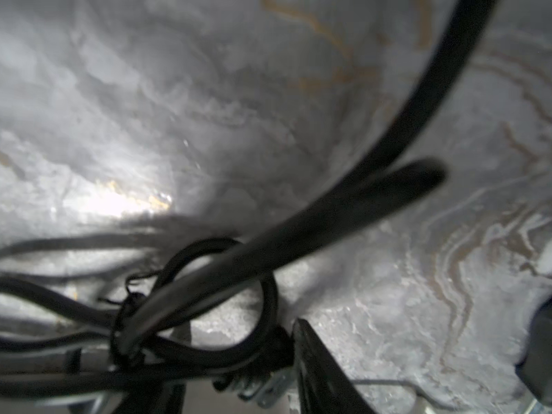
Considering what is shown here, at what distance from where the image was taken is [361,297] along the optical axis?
0.11 m

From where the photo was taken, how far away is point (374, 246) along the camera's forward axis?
0.09m

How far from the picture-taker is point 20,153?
0.05 metres

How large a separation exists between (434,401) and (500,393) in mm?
45

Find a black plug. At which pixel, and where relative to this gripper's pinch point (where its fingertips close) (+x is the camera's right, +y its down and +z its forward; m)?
(256, 380), offset (0.005, 0.014, -0.004)

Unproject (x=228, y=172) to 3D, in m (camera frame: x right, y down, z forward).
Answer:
(-0.014, -0.009, 0.065)

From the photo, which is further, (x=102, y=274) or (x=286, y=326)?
(x=286, y=326)

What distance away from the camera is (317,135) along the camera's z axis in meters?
0.06

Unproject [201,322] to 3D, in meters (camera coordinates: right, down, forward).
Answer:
(-0.034, 0.048, 0.100)

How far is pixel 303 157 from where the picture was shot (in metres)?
0.07

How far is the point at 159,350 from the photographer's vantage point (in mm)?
66

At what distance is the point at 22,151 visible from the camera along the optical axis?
0.168ft

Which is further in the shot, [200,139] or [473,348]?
[473,348]

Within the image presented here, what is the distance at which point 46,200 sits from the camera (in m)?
0.06

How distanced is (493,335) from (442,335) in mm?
30

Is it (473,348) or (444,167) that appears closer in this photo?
(444,167)

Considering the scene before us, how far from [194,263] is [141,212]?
0.079ft

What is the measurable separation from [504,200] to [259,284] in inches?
3.43
